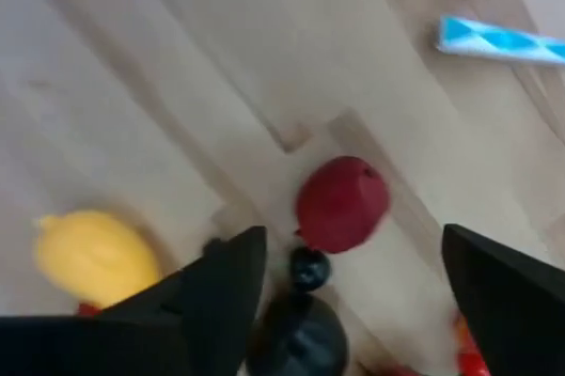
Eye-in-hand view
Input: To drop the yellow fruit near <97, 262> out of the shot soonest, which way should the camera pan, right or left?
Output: Right.
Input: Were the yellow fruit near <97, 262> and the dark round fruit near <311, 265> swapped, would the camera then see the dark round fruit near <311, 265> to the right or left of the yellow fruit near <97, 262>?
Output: Left.
